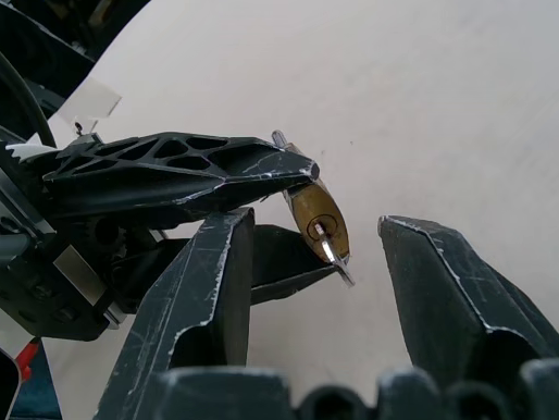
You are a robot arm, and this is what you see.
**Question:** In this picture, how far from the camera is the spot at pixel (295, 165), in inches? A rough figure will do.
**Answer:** Estimated at 4 inches.

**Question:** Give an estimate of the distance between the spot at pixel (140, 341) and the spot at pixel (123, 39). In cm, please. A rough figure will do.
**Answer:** Somewhere around 55 centimetres.

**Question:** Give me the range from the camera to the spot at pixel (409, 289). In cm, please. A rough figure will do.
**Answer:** Roughly 9 centimetres from the viewpoint.

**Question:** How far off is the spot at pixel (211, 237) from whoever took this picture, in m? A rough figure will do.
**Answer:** Looks like 0.09 metres.

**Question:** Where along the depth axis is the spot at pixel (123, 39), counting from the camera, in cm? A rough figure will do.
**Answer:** It's about 53 centimetres away.

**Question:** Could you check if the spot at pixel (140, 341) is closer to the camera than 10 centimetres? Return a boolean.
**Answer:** true

